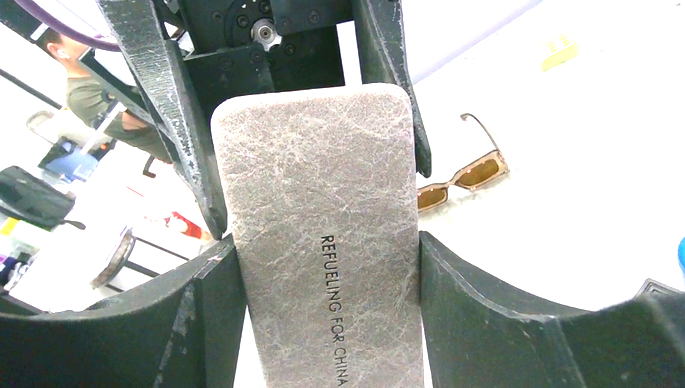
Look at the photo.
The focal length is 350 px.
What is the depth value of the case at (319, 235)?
Approximately 4.7 in
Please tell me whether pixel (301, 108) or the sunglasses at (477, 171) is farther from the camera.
The sunglasses at (477, 171)
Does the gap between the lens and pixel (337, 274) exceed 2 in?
Yes
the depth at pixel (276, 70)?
Approximately 7.2 in
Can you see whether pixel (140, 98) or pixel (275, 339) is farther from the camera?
Pixel (140, 98)
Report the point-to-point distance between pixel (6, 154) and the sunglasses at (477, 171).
Approximately 116.7 in
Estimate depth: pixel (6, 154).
Approximately 87.6 in
